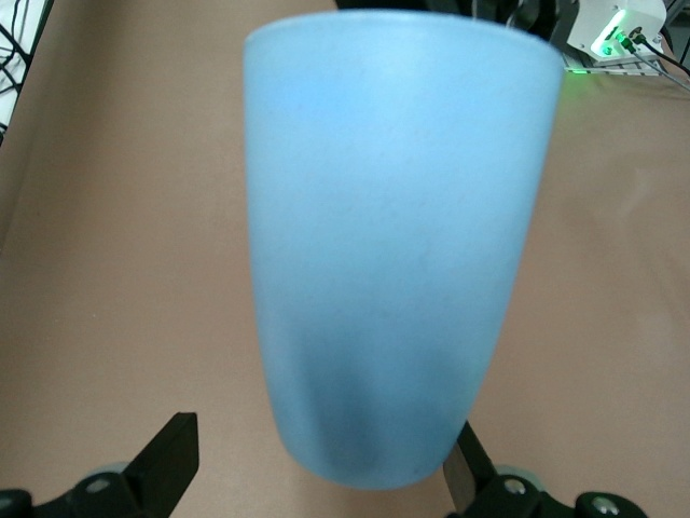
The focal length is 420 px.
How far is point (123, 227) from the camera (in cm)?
54.4
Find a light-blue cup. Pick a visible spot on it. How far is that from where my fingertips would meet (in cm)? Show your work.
Where the fingertips would meet: pixel (322, 421), depth ≈ 16.4 cm
Light-blue cup: pixel (399, 124), depth ≈ 7.8 cm
Ahead = object depth − fingertip depth = 7.8 − 16.4 = -8.6 cm
Right of the fingertips ≈ 2.0 cm
Down from the fingertips ≈ -8.8 cm
Total distance = √(ahead² + right² + down²) = √((-8.6)² + 2.0² + (-8.8)²) = 12.5 cm
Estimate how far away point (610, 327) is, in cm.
55.7
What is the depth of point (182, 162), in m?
0.602
